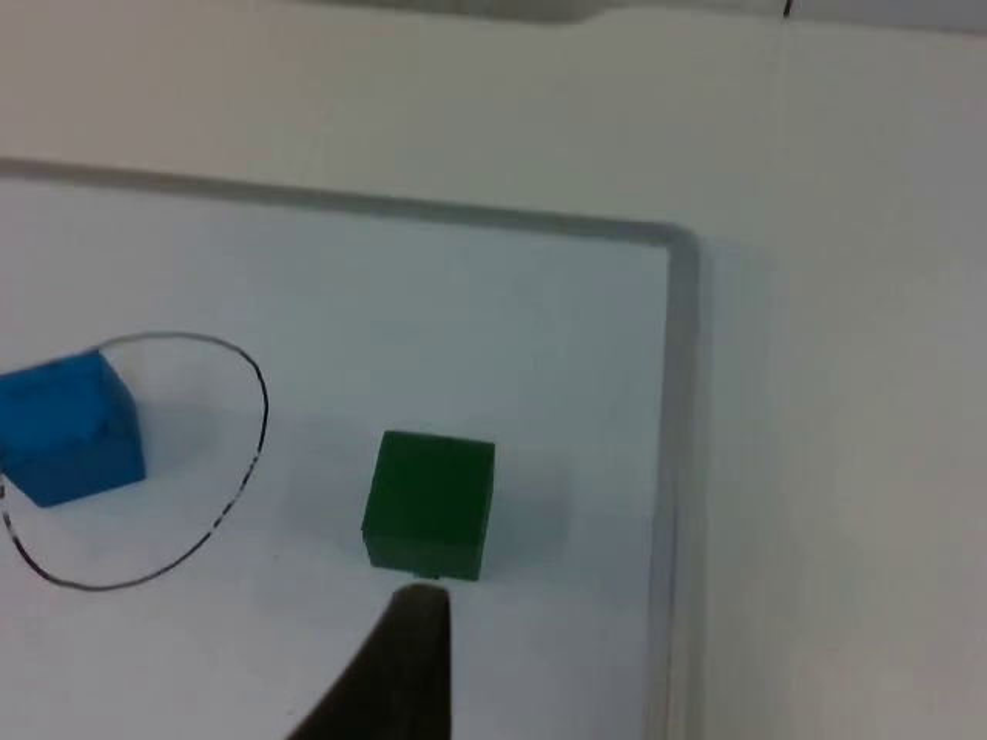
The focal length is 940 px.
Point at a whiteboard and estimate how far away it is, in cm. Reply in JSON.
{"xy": [463, 309], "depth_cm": 49.5}
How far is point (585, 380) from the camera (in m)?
0.471
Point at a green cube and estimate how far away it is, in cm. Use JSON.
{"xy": [429, 503], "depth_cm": 38.1}
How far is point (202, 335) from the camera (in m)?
0.488
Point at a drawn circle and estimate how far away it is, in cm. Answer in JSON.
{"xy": [255, 384], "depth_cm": 47.1}
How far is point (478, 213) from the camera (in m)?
0.530
